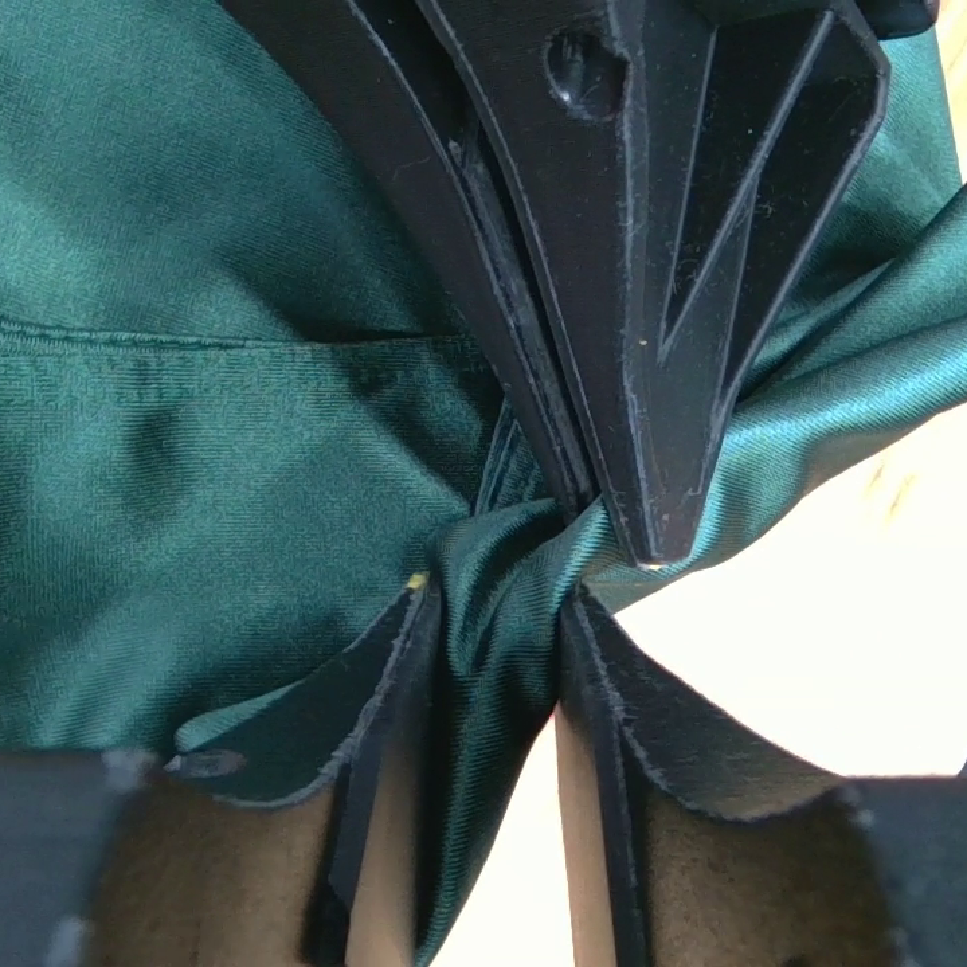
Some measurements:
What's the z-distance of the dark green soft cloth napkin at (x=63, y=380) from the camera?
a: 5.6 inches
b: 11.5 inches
a: 5.6 inches
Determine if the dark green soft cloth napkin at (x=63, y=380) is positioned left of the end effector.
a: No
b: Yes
b: Yes
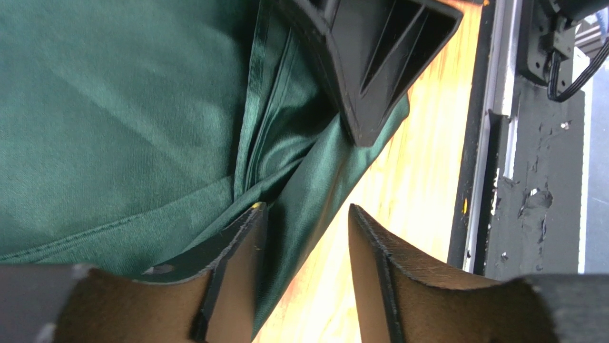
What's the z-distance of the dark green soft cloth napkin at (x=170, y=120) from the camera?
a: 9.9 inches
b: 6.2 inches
b: 6.2 inches
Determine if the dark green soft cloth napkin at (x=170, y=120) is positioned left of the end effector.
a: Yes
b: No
a: Yes
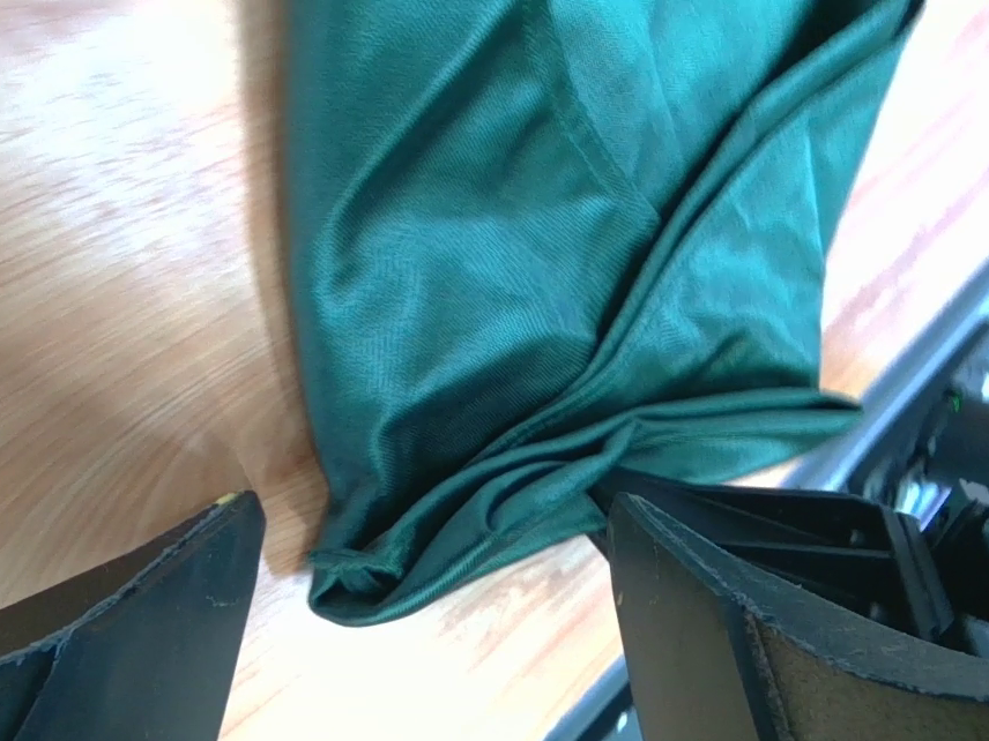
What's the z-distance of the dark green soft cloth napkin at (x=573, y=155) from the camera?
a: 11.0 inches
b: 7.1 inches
b: 7.1 inches
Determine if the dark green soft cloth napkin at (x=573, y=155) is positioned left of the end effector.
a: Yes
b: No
b: No
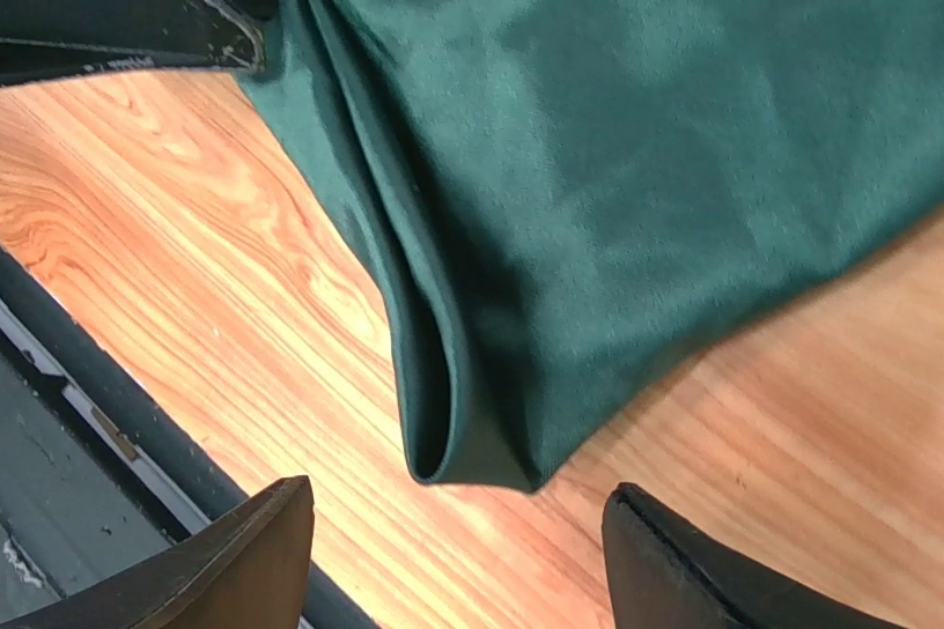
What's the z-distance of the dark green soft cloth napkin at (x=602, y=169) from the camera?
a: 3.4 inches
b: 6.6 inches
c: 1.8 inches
b: 6.6 inches
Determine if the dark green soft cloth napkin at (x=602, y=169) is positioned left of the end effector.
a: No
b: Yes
a: No
